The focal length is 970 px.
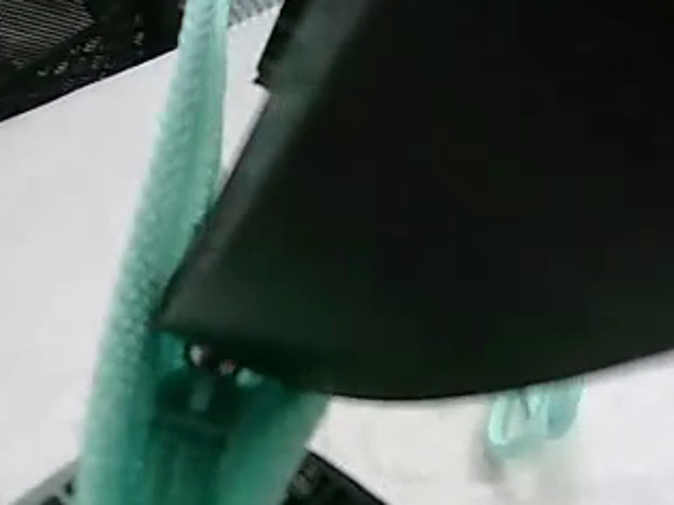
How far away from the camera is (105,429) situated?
3.50 inches

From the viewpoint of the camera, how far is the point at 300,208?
0.246 feet

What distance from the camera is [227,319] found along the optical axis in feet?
0.286

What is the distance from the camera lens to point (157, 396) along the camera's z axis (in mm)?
93

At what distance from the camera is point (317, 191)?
0.244 feet

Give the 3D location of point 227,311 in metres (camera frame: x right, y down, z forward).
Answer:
(-0.010, 0.005, 0.086)

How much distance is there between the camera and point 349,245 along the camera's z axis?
7.8 centimetres

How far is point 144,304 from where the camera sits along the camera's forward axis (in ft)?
0.307

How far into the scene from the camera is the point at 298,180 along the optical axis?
74 mm

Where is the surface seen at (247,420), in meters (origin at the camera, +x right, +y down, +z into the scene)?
(-0.009, 0.016, 0.094)

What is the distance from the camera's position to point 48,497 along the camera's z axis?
0.099 metres
